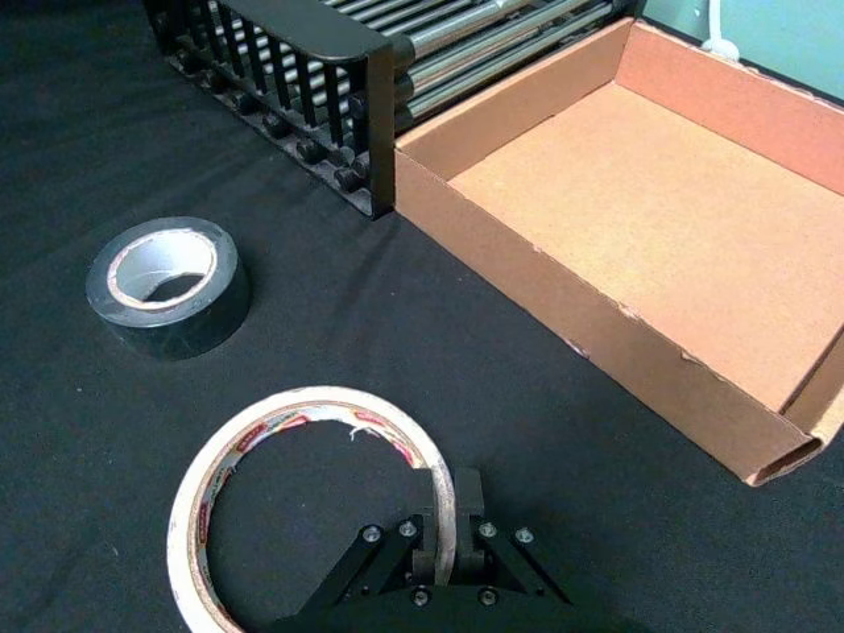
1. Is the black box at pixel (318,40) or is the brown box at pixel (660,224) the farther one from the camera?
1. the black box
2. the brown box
2
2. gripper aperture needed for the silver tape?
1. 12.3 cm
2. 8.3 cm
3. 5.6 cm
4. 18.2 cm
3
